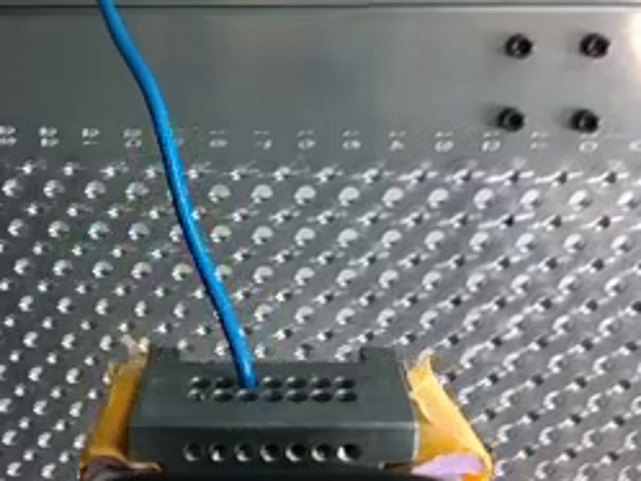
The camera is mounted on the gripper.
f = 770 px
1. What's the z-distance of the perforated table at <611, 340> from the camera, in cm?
37.2 centimetres
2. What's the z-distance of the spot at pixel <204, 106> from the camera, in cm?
34.6 centimetres
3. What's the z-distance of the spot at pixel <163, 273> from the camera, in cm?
37.2 centimetres
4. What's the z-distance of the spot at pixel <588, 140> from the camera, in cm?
34.3 centimetres
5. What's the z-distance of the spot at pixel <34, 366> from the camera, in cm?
39.3 centimetres
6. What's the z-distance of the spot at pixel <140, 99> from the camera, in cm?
34.7 centimetres
